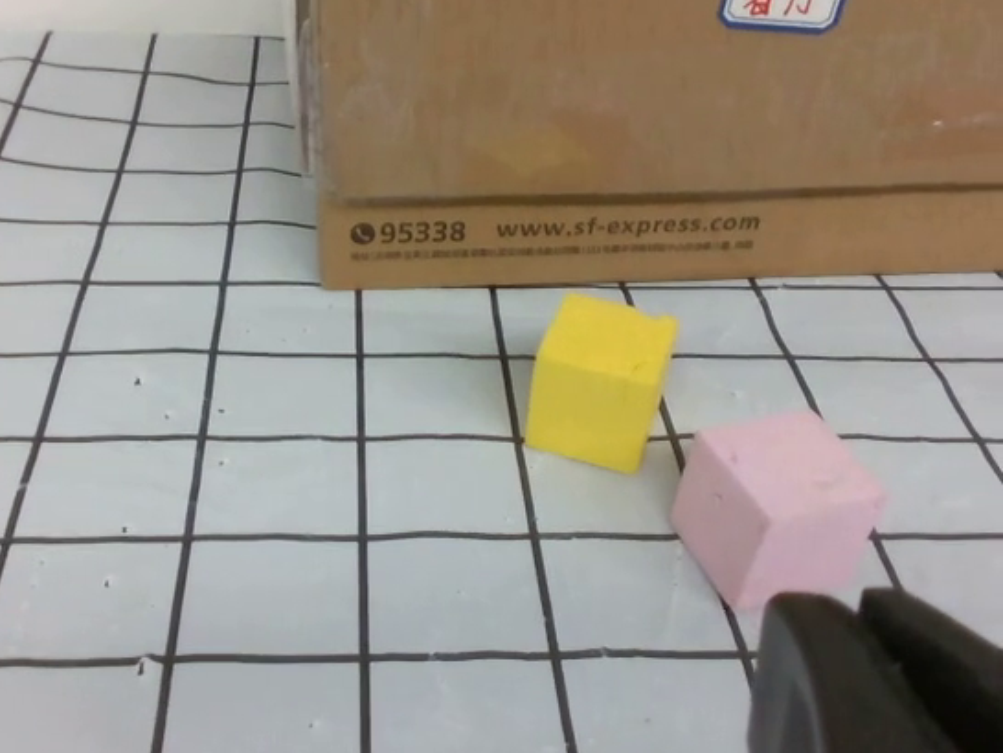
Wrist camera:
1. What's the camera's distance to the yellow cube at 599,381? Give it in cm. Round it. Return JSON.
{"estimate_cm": 31}
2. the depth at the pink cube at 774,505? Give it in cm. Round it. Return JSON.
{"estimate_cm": 27}
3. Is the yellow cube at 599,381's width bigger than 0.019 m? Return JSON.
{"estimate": true}
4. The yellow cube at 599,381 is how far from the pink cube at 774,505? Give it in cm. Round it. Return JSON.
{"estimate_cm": 6}
